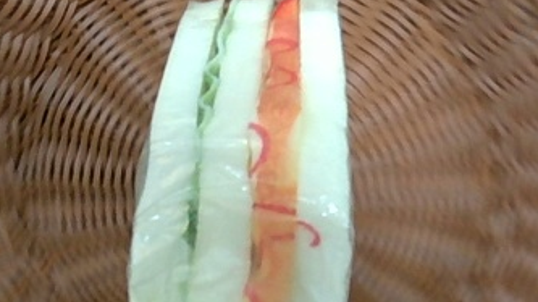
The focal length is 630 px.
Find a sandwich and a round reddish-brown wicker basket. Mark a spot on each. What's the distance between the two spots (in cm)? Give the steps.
Sandwich: at (243, 230), depth: about 13.9 cm
Round reddish-brown wicker basket: at (461, 84), depth: about 27.7 cm
Offset in the image plane: about 10.0 cm
Depth offset = 27.7 - 13.9 = 13.8 cm
Distance = sqrt(offset in the image plane^2 + depth offset^2) = sqrt(10.0^2 + 13.8^2) = 17.0 cm
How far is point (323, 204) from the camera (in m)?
0.14
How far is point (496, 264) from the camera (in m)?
0.28
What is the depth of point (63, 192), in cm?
28.9
